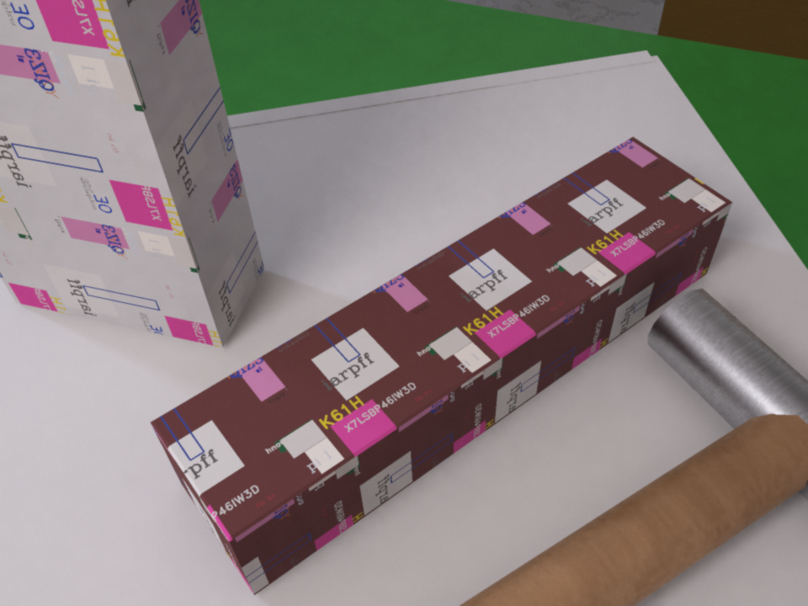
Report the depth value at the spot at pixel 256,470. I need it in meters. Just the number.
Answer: 0.229
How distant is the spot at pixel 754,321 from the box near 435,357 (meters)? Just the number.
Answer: 0.129
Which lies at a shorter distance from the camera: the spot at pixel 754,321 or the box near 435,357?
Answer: box near 435,357
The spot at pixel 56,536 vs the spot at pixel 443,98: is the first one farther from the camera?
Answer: Nope
